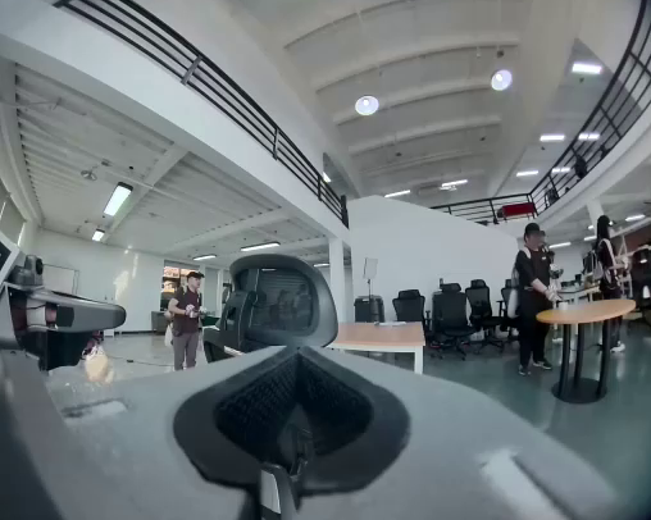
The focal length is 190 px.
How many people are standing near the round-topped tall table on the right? Two people
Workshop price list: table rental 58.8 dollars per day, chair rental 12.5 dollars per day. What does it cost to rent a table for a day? Renting a table costs 58.8 dollars per day.
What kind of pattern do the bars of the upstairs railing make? Parallel dark lines
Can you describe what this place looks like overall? It is a large, bright indoor space with high white ceilings and an upper level edged by dark railings. A few people are standing around, and there are wooden-topped tables and a group of black office chairs on a greenish-grey floor. Grey and black equipment fills the foreground.
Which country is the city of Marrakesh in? Marrakesh is in Morocco.
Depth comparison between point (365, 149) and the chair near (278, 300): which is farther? Point (365, 149).
